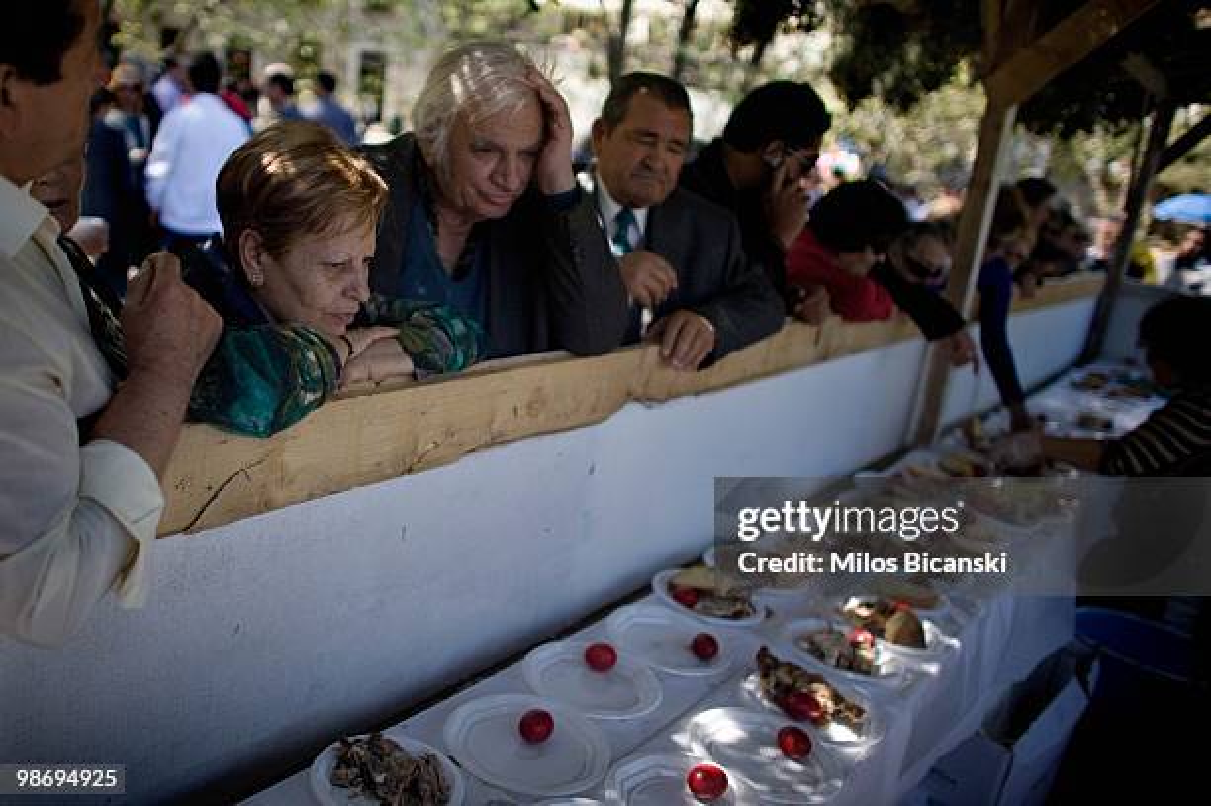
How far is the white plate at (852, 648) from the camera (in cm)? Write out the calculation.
Endpoints: (791, 624), (904, 675)
Physical size ≈ 27.3 cm
Size in pixels = √((904 − 791)² + (675 − 624)²) = 124 px
Focal length ≈ 920 px
Depth = focal length × physical size ÷ size in pixels = 920 × 27.3 ÷ 124 = 202.5 cm
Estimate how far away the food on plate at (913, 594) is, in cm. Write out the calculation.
Endpoints: (878, 581), (943, 603)
Physical size ≈ 17.4 cm
Size in pixels = √((943 − 878)² + (603 − 581)²) = 69 px
Depth = focal length × physical size ÷ size in pixels = 920 × 17.4 ÷ 69 = 232.0 cm
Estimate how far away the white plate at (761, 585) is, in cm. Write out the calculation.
Endpoints: (702, 555), (805, 592)
Physical size ≈ 28.2 cm
Size in pixels = √((805 − 702)² + (592 − 555)²) = 109 px
Depth = focal length × physical size ÷ size in pixels = 920 × 28.2 ÷ 109 = 238.0 cm
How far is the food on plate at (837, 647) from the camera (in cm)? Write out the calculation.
Endpoints: (797, 640), (877, 655)
Physical size ≈ 18.0 cm
Size in pixels = √((877 − 797)² + (655 − 640)²) = 81 px
Depth = focal length × physical size ÷ size in pixels = 920 × 18.0 ÷ 81 = 204.4 cm
